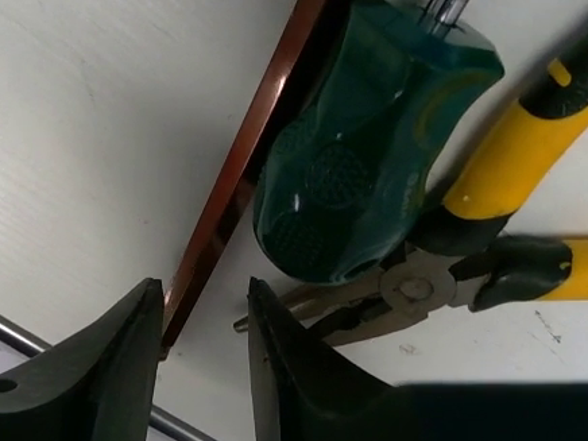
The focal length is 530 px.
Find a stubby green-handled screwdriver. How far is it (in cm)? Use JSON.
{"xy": [339, 200], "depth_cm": 10.2}
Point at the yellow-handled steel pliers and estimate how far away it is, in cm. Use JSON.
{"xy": [456, 263], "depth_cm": 13.3}
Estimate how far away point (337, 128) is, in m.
0.097
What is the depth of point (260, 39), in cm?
11.5
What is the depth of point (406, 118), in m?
0.091
